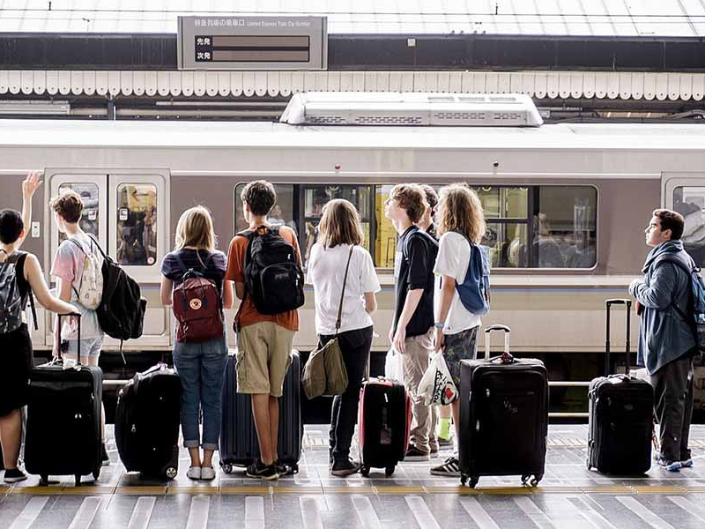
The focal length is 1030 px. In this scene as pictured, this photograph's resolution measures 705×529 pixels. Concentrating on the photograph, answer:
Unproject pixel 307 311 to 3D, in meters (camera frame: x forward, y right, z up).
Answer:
(9.77, -0.42, -0.45)

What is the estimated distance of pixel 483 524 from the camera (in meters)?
5.38

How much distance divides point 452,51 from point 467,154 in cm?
97

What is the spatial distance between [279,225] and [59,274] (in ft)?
11.2

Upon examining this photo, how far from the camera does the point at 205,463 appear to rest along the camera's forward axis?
20.4 ft

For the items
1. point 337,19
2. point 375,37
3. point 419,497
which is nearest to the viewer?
point 419,497

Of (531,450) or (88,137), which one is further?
(88,137)

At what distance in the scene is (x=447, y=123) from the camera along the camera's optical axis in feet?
32.8

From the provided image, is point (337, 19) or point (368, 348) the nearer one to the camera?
point (368, 348)

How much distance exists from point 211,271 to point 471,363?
163 cm

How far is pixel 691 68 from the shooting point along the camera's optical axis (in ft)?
32.5

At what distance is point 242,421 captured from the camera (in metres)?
6.39

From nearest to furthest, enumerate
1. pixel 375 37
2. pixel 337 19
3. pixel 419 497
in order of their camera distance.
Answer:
pixel 419 497, pixel 375 37, pixel 337 19

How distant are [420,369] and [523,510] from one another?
129 cm

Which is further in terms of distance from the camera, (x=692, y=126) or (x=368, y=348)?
(x=692, y=126)

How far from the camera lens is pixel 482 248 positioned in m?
6.54

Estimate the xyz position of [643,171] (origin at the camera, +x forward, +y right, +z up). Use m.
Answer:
(9.88, 2.77, 0.89)

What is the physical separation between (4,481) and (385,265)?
4.54m

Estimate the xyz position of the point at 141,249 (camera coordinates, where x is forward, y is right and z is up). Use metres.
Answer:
(9.71, -2.00, 0.14)

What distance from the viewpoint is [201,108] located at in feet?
44.6

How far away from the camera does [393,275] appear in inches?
384

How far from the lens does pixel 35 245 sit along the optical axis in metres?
9.67

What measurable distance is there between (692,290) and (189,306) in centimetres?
316
